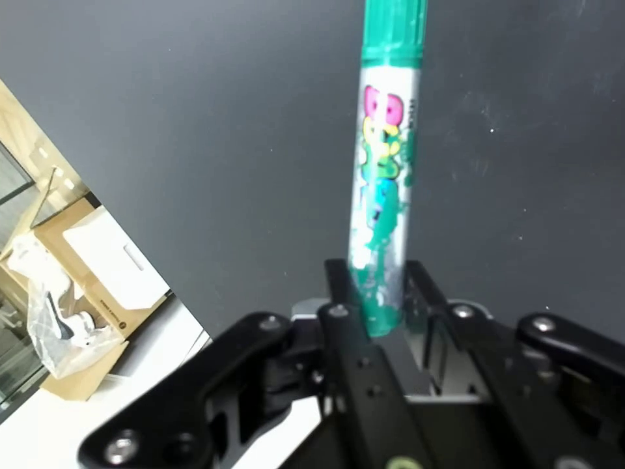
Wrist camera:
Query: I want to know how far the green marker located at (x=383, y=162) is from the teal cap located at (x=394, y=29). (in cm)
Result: I get 3.8 cm.
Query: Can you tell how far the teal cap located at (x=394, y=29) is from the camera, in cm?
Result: Maybe 13.9 cm.
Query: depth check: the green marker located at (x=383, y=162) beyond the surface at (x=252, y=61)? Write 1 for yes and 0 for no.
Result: 0
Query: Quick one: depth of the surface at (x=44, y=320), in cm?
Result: Depth: 250.6 cm.
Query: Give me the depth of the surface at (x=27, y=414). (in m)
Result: Looks like 2.485 m.
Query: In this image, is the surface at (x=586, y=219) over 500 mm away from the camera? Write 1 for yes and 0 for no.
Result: 0
